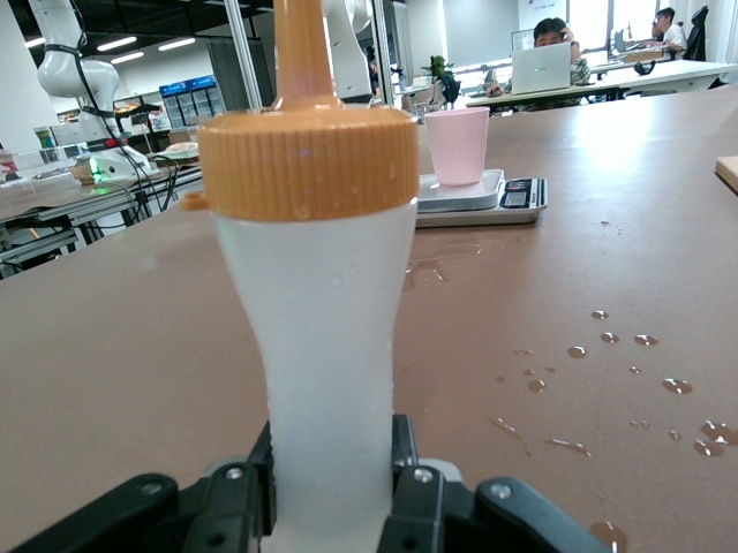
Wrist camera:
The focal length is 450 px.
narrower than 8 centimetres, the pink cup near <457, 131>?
yes
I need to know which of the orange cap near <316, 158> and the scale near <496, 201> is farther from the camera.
the scale
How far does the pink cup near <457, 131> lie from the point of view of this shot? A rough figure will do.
51 centimetres
